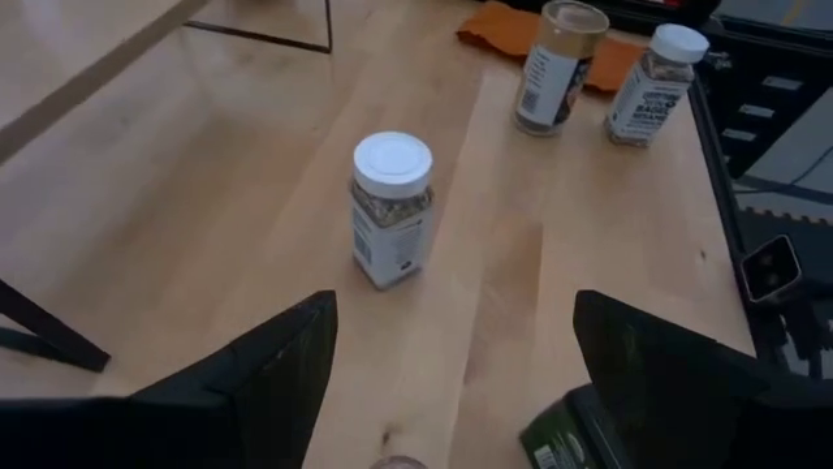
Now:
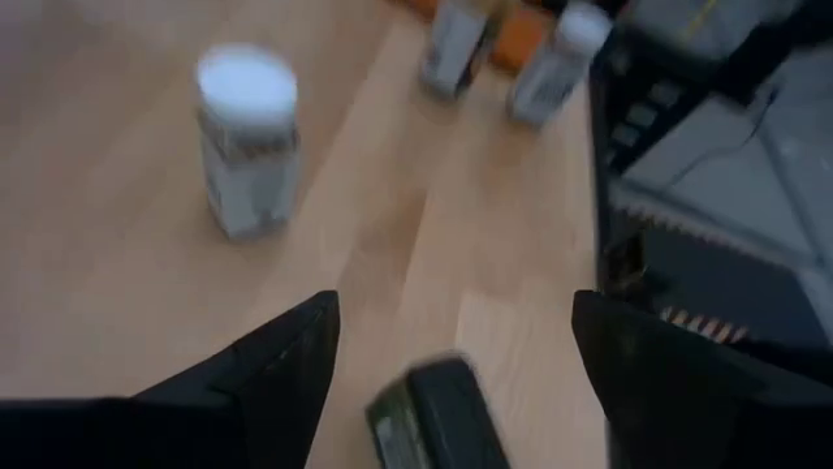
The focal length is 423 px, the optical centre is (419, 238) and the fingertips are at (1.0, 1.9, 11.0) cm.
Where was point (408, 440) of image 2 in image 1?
[575, 462]
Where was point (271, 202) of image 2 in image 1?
[411, 254]
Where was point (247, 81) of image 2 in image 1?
[391, 156]
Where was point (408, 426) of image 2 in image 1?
[572, 449]
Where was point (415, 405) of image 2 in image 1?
[579, 427]
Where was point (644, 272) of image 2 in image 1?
[799, 280]
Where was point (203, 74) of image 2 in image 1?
[358, 156]
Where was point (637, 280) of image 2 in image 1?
[791, 289]
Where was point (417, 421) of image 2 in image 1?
[582, 442]
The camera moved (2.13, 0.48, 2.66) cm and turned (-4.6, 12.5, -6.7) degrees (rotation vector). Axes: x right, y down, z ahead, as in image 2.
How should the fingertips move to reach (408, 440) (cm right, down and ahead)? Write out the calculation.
In image 1: (575, 462)
Lens distortion: small
Corrected for the turn = (575, 462) rotated by (4.6, -12.5, 6.7) degrees = (450, 421)
Shift in x = 450 - 408 = 42 px
Pixels from centre = 450 - 419 = 31 px
Depth = (focal length * move right - pixels from centre * move ahead) / shift = (423 * 2.13 - 31 * 2.66) / 42 = (900.99 - 82.46) / 42 = 818.53 / 42 = 19.5 cm
Right of the camera = (x - centre x) * depth / focal length = (408 - 419) * 19.5 / 423 = -0.5 cm
Down from the camera = (y - centre y) * depth / focal length = (440 - 238) * 19.5 / 423 = 9.3 cm
From the fingertips = (right, down, depth) - fingertips = (-0.5, 9.3, 19.5) - (1.0, 1.9, 11.0) = (-1.5, 7.4, 8.5) cm
Would the fingertips close on that exact spot? no
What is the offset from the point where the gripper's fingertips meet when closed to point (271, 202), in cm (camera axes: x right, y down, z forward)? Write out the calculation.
In image 1: (411, 254)
Lens distortion: small
Corrected for the turn = (411, 254) rotated by (4.6, -12.5, 6.7) degrees = (317, 213)
Shift in x = 317 - 271 = 46 px
Pixels from centre = 317 - 419 = -102 px
Depth = (focal length * move right - pixels from centre * move ahead) / shift = (423 * 2.13 - (-102) * 2.66) / 46 = (900.99 - (-271.32)) / 46 = 1172.31 / 46 = 25.5 cm
Right of the camera = (x - centre x) * depth / focal length = (271 - 419) * 25.5 / 423 = -8.9 cm
Down from the camera = (y - centre y) * depth / focal length = (202 - 238) * 25.5 / 423 = -2.2 cm
From the fingertips = (right, down, depth) - fingertips = (-8.9, -2.2, 25.5) - (1.0, 1.9, 11.0) = (-9.9, -4.1, 14.5) cm
Would the fingertips close on that exact spot? no
